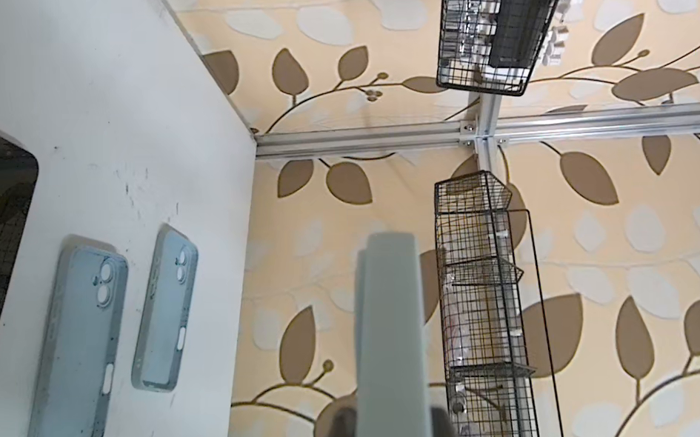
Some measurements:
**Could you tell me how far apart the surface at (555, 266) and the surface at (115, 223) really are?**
63.2cm

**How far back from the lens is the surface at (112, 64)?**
48.2cm

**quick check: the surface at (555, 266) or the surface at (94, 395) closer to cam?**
the surface at (94, 395)

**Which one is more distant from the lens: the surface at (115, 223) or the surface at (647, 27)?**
the surface at (647, 27)

